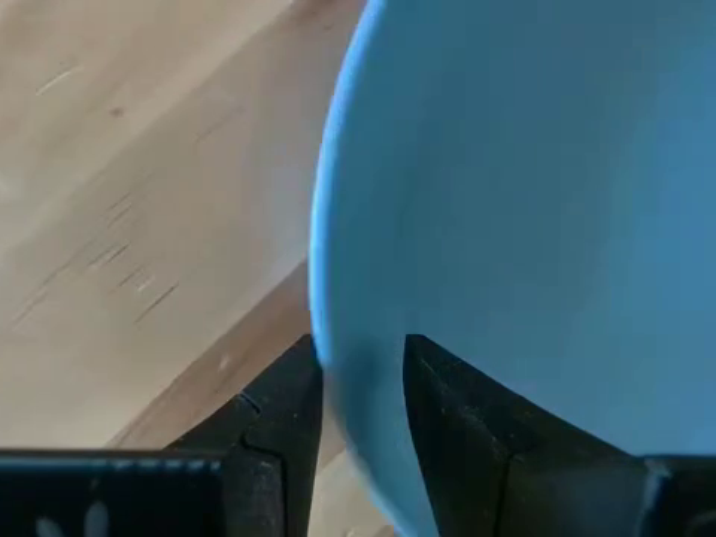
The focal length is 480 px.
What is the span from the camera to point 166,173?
10.1cm

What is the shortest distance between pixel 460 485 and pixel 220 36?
97 mm

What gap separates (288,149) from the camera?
108 mm

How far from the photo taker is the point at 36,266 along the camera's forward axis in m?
0.096

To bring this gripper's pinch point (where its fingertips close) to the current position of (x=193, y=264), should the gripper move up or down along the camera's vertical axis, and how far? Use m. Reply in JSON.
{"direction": "up", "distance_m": 0.021}

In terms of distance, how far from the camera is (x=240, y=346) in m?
0.112

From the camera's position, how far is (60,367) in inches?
3.95

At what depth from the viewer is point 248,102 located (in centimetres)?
10.4

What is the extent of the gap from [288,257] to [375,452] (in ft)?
0.154

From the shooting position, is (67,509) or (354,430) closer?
(67,509)

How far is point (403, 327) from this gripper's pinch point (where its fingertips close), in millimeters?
10

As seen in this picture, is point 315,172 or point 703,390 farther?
point 703,390

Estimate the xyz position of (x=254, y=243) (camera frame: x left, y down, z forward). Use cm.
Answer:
(2.4, -0.6, 10.9)

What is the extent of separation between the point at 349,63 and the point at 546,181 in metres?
0.058

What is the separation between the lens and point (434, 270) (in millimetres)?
113

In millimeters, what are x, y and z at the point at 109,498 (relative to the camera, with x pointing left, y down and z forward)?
(18, 17, 34)

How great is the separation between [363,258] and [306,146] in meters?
0.030

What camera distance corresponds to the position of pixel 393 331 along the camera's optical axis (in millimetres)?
108

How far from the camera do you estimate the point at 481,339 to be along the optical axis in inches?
4.71

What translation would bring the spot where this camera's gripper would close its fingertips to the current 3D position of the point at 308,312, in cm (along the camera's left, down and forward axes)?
(1.5, -0.9, 0.7)

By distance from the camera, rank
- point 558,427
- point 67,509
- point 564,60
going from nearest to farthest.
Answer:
point 67,509, point 558,427, point 564,60

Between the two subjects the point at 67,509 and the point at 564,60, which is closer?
the point at 67,509

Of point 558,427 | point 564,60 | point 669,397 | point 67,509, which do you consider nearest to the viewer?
point 67,509

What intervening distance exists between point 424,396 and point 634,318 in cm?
7.3

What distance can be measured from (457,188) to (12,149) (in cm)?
9.3

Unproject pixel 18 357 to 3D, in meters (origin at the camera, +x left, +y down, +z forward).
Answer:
(0.072, 0.019, 0.097)

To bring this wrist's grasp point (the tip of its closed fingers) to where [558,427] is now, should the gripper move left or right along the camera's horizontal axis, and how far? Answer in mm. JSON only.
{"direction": "right", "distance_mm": 25}
